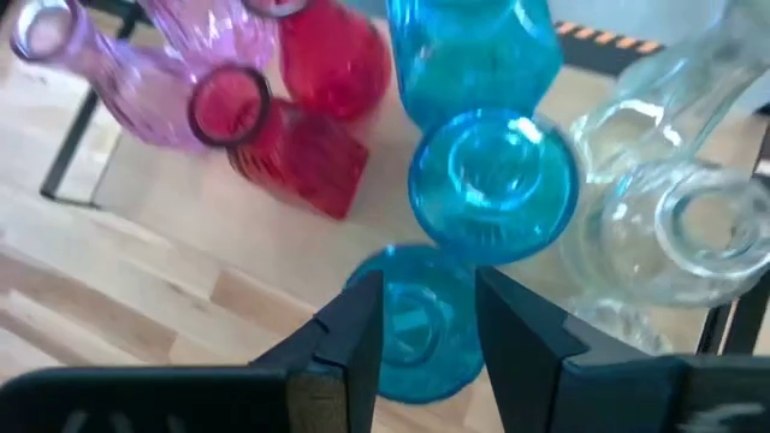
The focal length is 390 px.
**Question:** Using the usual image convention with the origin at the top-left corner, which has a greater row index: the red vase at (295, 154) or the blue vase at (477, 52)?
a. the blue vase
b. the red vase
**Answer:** b

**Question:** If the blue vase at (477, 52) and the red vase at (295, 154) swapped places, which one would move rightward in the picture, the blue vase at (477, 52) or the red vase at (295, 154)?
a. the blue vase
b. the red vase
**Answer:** b

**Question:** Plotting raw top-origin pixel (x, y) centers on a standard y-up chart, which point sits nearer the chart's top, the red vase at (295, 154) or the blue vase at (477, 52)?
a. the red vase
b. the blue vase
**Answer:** a

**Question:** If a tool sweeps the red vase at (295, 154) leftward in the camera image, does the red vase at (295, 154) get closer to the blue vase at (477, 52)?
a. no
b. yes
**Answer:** a

